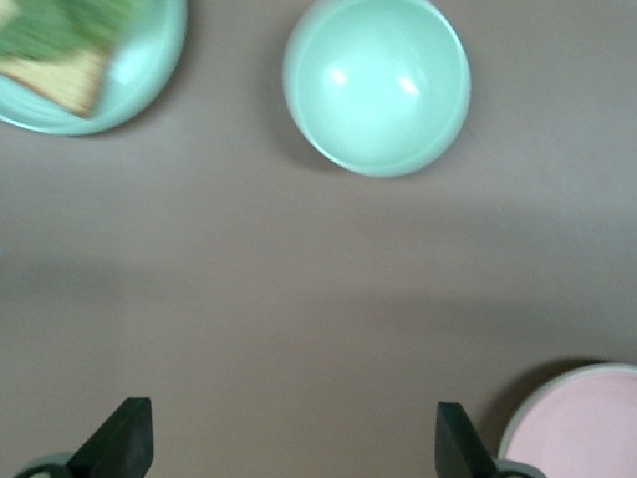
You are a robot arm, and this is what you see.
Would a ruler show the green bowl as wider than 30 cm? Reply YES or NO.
NO.

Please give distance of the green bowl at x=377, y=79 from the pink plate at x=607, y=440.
Just about 40 cm.

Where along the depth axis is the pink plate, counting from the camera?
46 cm, roughly.

